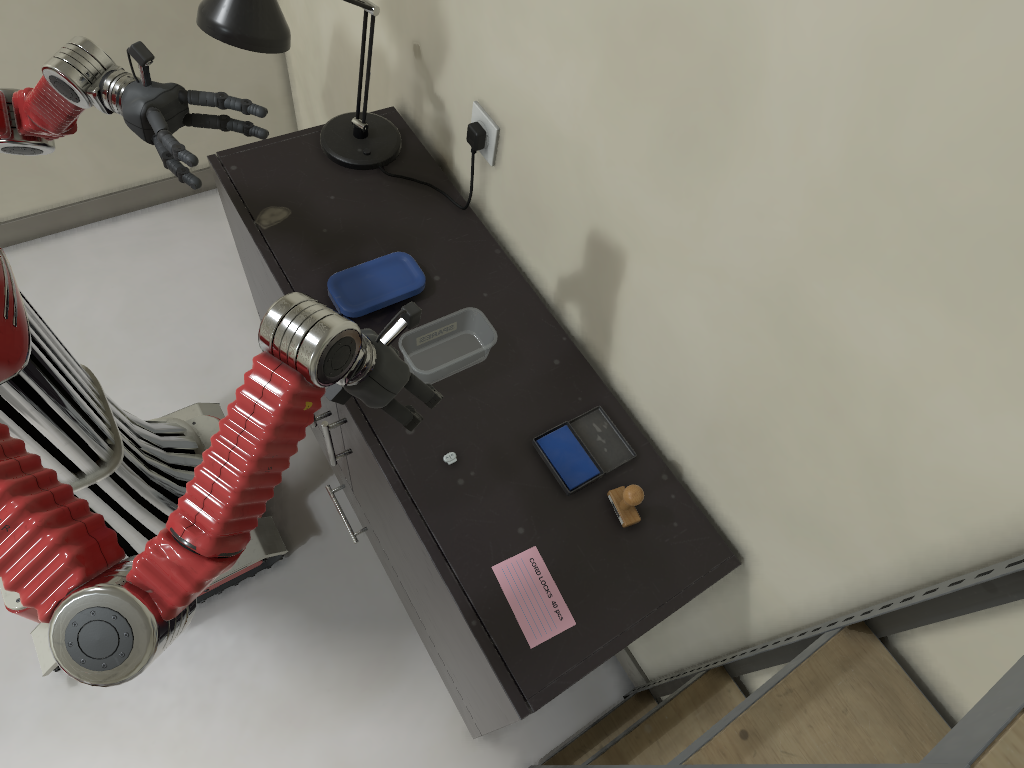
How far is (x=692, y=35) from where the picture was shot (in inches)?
27.96

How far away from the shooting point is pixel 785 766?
500 mm

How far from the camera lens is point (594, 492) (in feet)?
3.422

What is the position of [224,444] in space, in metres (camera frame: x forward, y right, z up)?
(0.596, -0.267, -0.056)

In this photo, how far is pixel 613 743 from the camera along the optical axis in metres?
1.104

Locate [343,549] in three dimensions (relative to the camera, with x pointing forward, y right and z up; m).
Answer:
(1.726, -0.454, -0.446)

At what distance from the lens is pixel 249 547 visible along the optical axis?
1.569 m

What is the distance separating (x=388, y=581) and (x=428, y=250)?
0.918m

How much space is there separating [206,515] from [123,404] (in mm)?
1504

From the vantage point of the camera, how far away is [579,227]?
1.048 meters

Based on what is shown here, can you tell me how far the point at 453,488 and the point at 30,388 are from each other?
2.113ft

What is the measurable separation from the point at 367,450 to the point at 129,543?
0.685m

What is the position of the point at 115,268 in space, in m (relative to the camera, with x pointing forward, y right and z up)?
(2.077, -1.284, 0.374)

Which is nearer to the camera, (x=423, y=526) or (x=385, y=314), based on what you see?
(x=423, y=526)

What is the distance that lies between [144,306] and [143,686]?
1124 millimetres

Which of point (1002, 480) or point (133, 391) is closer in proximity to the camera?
point (1002, 480)

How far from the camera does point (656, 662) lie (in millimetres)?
1501

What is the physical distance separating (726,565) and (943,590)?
36.6 cm

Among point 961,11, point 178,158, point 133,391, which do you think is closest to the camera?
point 961,11

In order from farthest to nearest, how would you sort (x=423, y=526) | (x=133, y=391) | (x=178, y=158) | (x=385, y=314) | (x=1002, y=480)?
(x=133, y=391), (x=385, y=314), (x=423, y=526), (x=178, y=158), (x=1002, y=480)

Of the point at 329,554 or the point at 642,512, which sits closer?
the point at 642,512

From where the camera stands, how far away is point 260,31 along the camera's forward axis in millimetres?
948

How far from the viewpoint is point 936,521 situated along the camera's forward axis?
27.39 inches
